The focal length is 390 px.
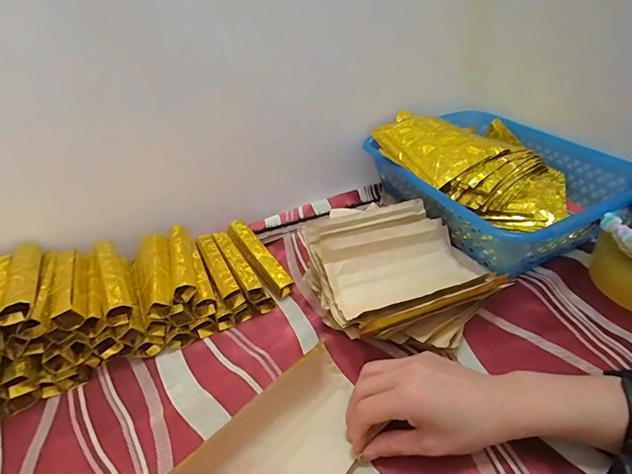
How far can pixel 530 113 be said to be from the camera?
1.738 feet

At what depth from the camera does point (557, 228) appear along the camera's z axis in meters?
0.359

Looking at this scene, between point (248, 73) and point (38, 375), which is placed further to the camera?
point (248, 73)

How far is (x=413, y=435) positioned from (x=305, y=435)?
0.304ft

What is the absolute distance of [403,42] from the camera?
27.33 inches

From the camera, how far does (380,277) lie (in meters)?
0.419

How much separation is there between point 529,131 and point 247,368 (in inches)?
19.78

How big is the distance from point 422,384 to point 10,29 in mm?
619

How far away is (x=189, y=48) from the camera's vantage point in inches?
23.82

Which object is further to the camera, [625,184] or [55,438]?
[625,184]

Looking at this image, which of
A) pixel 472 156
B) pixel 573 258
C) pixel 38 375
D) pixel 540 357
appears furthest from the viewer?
pixel 472 156

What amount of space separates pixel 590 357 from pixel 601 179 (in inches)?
10.05

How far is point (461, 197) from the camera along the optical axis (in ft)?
1.620

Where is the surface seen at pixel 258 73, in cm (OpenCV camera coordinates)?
(-9.0, -26.2, 63.2)

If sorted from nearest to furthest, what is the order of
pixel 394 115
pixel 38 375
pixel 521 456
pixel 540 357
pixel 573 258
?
pixel 521 456 < pixel 540 357 < pixel 38 375 < pixel 573 258 < pixel 394 115

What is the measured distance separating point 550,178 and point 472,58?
0.233m

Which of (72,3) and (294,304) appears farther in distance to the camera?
(72,3)

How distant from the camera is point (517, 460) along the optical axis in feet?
0.896

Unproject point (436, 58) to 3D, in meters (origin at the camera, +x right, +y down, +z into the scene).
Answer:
(0.209, -0.307, 0.652)

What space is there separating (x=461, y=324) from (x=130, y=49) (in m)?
0.581

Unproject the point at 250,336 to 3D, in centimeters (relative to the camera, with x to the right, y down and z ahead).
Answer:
(-7.0, 10.9, 43.3)

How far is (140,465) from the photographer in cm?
33.2

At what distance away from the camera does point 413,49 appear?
0.684 m
